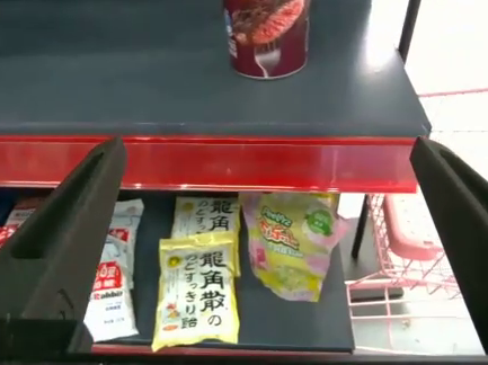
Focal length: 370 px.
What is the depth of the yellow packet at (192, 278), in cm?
72.6
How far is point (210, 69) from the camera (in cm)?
35.9
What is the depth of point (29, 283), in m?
0.07
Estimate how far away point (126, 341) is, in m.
0.64
